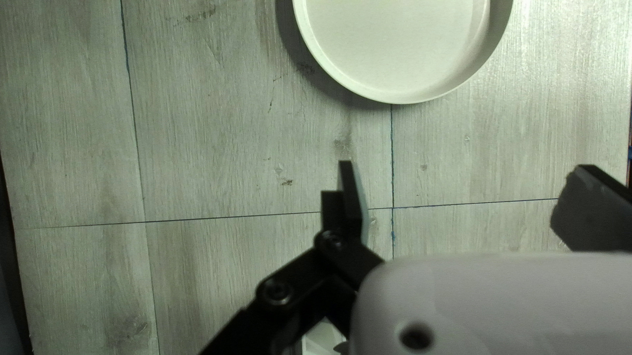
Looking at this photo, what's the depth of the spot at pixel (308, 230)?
approximately 44.9cm
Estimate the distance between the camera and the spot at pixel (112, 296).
approximately 44.7cm
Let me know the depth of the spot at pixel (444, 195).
approximately 45.1cm
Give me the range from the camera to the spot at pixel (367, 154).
approximately 44.0cm
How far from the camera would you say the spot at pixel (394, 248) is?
approximately 45.7cm
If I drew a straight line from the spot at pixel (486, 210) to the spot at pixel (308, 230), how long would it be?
approximately 23.0cm
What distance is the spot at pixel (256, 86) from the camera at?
approximately 42.2cm
